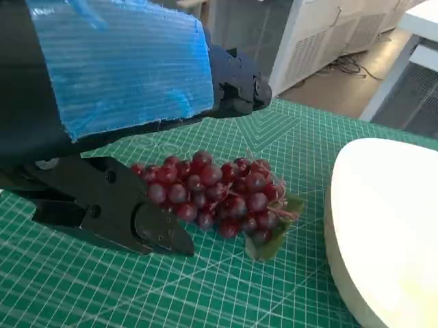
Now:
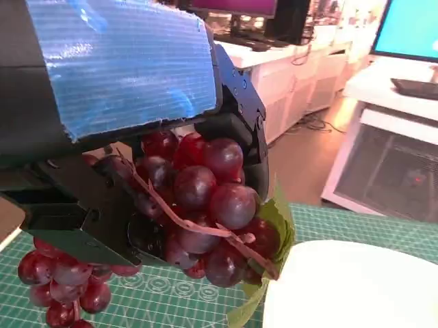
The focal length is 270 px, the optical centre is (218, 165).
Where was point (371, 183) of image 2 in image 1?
[402, 131]
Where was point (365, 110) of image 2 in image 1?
[419, 46]
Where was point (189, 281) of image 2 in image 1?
hidden
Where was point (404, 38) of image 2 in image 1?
out of view
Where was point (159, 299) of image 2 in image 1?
hidden
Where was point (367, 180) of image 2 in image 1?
[398, 127]
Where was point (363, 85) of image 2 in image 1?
[423, 15]
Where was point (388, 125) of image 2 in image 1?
out of view
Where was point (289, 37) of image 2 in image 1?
out of view
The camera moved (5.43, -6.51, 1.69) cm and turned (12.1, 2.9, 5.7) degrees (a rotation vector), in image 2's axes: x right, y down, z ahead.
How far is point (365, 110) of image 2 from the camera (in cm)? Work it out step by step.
In image 1: (419, 46)
Lens distortion: small
Without the rotation = (419, 46) rotated by (-12.1, -2.9, -5.7) degrees = (377, 95)
Parallax in y = 95 - 110 = -15 px
Pixels from centre = 95 - 165 = -70 px
Depth = (focal length * move down - pixels from centre * move ahead) / parallax = (270 * (-6.51) - (-70) * 1.69) / (-15) = (-1757.7 - (-118.3)) / (-15) = -1639.4 / (-15) = 109.3 cm
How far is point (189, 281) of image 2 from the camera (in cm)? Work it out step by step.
In image 1: hidden, so can't triangulate
Depth ~ 29.5 cm
